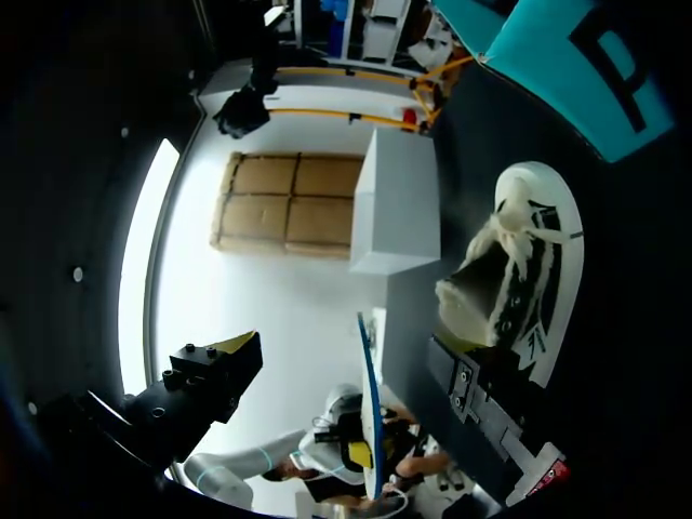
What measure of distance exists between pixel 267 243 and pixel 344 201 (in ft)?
2.01

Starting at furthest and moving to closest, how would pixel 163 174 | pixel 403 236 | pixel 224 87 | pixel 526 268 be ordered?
1. pixel 224 87
2. pixel 163 174
3. pixel 403 236
4. pixel 526 268

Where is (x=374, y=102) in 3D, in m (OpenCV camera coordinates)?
(0.279, -1.513, 1.869)

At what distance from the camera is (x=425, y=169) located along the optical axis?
44.9 cm

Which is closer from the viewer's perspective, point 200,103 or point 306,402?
point 306,402

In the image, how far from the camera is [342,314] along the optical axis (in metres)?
1.58

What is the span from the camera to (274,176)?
162.5 cm

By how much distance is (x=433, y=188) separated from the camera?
442mm

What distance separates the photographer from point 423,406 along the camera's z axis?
1.255ft

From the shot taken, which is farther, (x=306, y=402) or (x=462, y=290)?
(x=306, y=402)

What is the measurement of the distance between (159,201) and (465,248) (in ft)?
6.62

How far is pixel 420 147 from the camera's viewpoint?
18.04 inches

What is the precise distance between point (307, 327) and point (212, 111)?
7.993 ft

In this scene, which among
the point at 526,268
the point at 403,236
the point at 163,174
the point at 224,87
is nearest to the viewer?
the point at 526,268

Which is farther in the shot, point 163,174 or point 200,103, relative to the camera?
point 200,103

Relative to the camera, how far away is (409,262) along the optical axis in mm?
494

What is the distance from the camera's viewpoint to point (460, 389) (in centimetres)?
7.5

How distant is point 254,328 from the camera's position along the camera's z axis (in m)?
1.52

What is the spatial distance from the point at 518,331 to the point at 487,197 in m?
0.22

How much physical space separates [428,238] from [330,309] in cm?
125.9

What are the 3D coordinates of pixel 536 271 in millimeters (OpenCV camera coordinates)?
(145, 12, 129)

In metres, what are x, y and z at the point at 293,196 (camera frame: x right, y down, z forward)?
(-0.381, -0.436, 1.594)

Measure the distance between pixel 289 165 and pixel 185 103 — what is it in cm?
177.0
